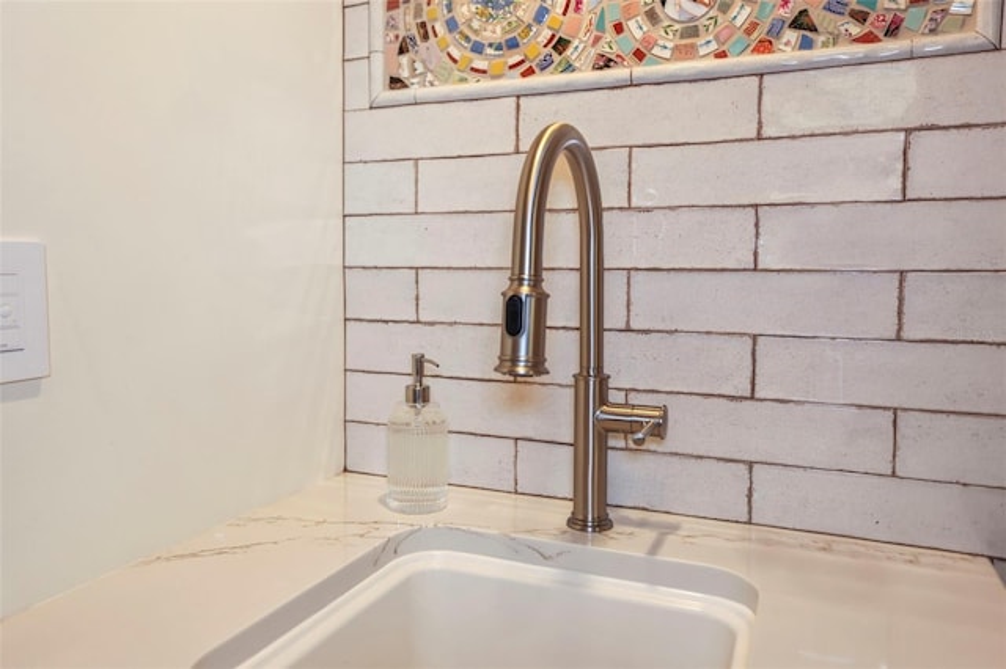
Query: the depth at the soap dispenser at <417, 448>? Report lengths in metres.
Result: It's 1.33 metres away.
Query: What is the distance between the camera and the surface at <890, 2>? Report lengths in metres.
Result: The surface at <890, 2> sits about 1.19 metres away.
Query: I need to know: is the surface at <451, 376> over 2.1 metres from the camera?
Result: No.
Query: Say the depth of the faucet handle lever at <634, 421>. Report lengths in metres.
Result: Maybe 1.21 metres.
Query: Along the viewing direction, how far away is the faucet gooseneck spout? Report lengths in metres.
Result: Looks like 1.23 metres.
Query: Which has more distance from the camera: the surface at <517, 336> or the surface at <654, 283>?
Result: The surface at <654, 283> sits farther back.
